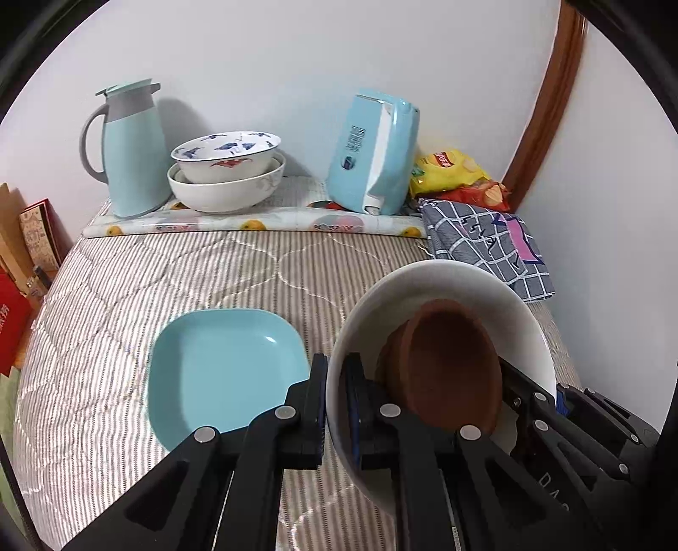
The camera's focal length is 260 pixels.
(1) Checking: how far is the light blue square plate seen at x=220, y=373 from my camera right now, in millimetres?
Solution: It's about 222 mm away.
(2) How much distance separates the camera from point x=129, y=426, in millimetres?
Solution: Around 170 mm.
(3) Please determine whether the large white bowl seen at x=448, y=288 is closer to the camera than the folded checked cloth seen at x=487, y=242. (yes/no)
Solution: Yes.
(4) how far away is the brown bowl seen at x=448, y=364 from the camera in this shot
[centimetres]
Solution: 11.9 cm, roughly.
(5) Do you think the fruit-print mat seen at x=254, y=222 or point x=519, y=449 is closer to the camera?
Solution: Looks like point x=519, y=449.
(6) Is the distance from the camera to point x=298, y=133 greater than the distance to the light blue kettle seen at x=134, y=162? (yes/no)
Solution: Yes.
